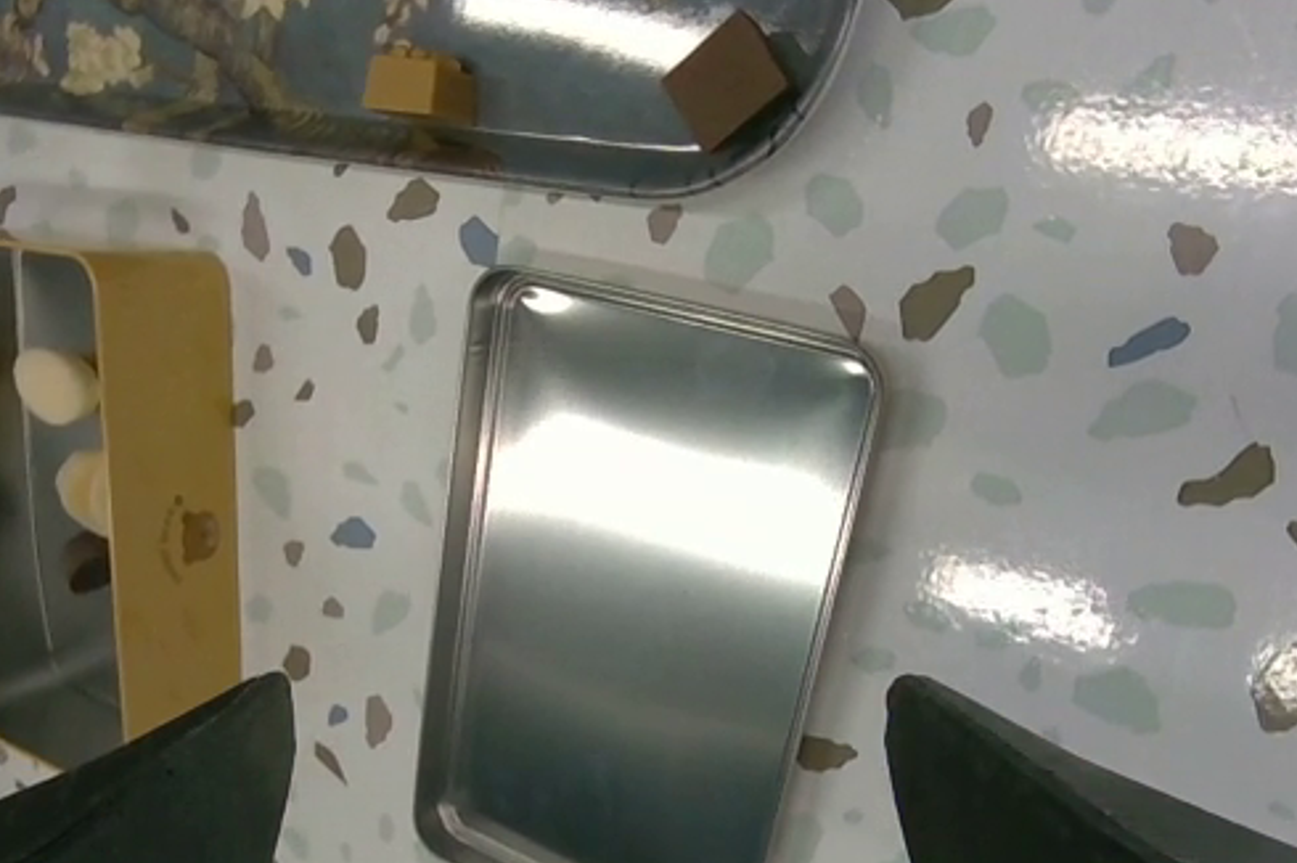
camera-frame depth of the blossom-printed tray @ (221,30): 12 in
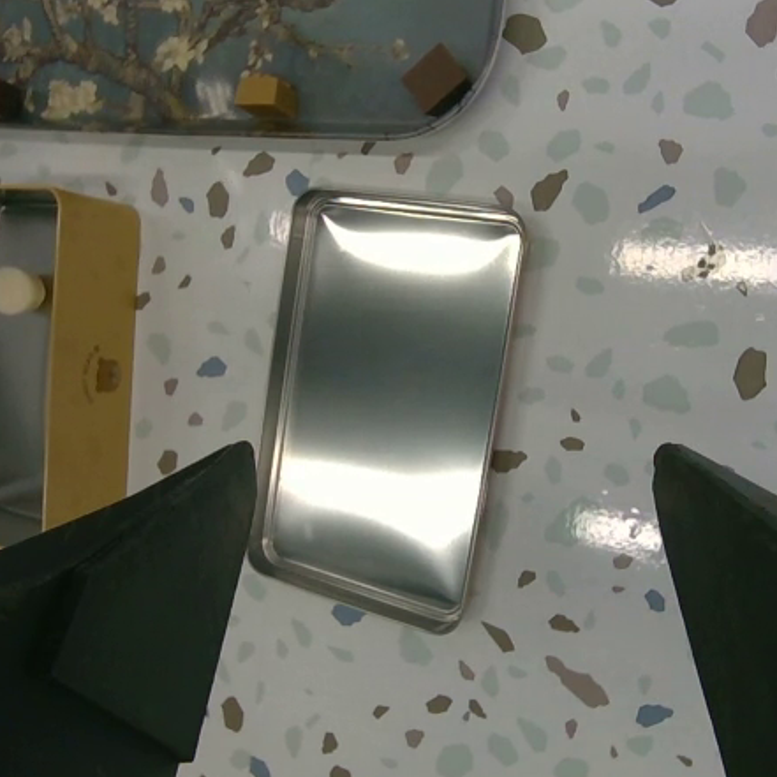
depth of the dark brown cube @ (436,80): 12 in
